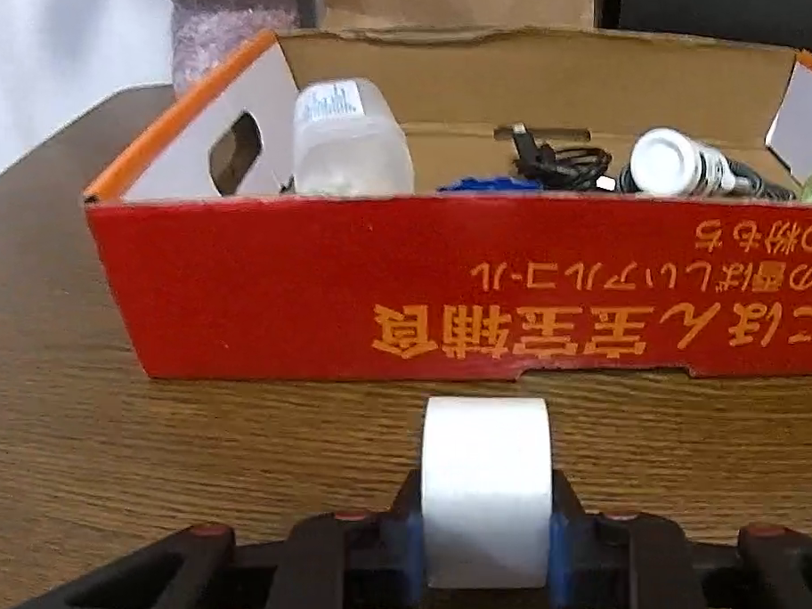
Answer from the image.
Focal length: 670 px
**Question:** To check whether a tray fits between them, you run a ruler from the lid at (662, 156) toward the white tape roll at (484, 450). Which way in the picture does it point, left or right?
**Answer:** left

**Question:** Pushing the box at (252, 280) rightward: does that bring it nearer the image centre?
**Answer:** yes

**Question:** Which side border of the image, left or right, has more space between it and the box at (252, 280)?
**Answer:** right

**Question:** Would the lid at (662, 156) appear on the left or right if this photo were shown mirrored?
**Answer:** left

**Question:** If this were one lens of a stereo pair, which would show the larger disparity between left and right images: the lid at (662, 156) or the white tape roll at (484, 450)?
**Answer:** the white tape roll

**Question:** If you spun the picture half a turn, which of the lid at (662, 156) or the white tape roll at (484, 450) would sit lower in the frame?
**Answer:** the lid

